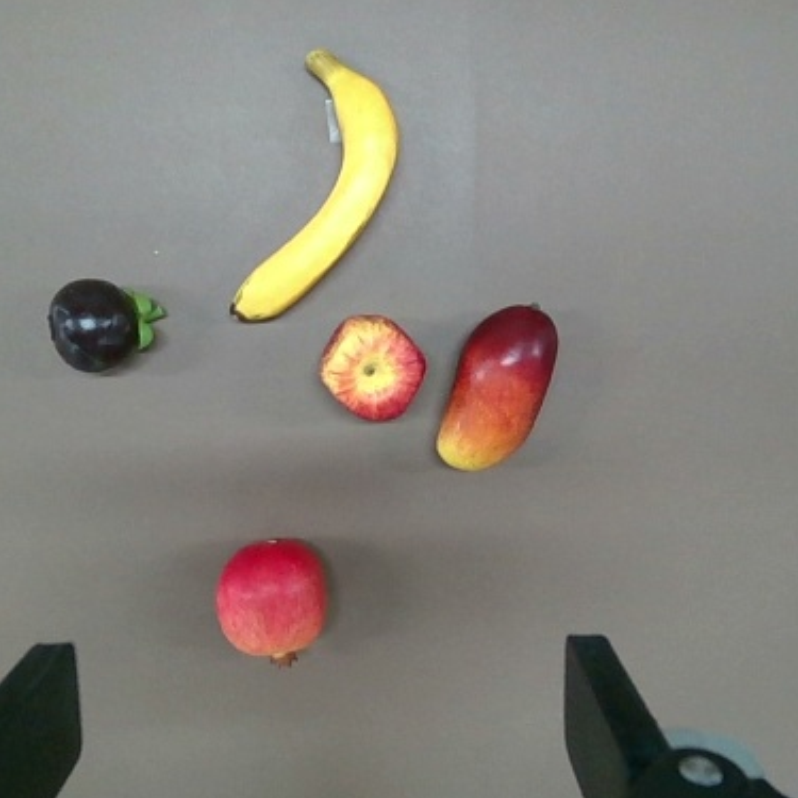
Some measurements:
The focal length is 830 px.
How wide does the hand have to open to take the apple near (x=373, y=367)?
A) 117mm B) 66mm C) 37mm D) 209mm
=> B)
what depth is the apple near (x=373, y=367) at
A) 858mm B) 342mm C) 1359mm D) 541mm
=> D)
